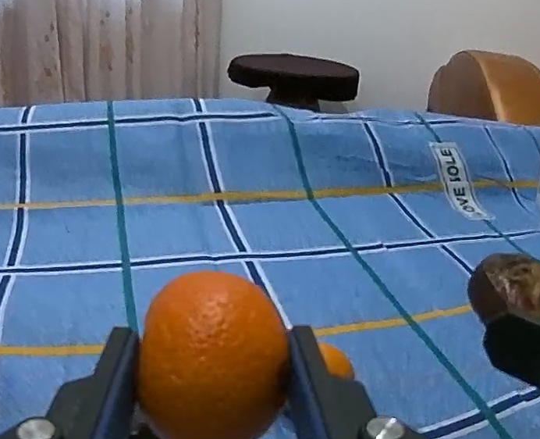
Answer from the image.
So is the point at (279, 13) further from the camera than 400 cm, would you say? (yes/no)
no
what is the distance from camera to the point at (367, 3) minus the distance to the point at (353, 353)
around 205.2 cm
How far is the point at (514, 372) to the point at (353, 353)?
around 12.7 cm
Which one is farther, camera-wise: the point at (181, 36) or the point at (177, 166)?
the point at (181, 36)
distance camera the point at (514, 372)
around 11.9 cm
What is the depth value of the point at (102, 328)?
around 23.5 cm
